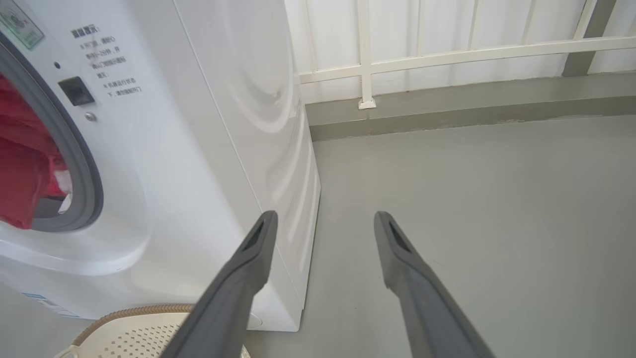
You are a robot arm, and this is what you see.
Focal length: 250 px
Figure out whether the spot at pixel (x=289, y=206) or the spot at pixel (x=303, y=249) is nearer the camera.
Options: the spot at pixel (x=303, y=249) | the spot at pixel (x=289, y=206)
the spot at pixel (x=289, y=206)
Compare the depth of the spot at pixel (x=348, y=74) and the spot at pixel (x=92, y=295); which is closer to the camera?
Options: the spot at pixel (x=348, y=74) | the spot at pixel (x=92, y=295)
the spot at pixel (x=92, y=295)
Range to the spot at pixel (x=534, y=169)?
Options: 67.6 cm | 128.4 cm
67.6 cm
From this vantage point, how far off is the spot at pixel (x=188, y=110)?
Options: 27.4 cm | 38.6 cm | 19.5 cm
19.5 cm
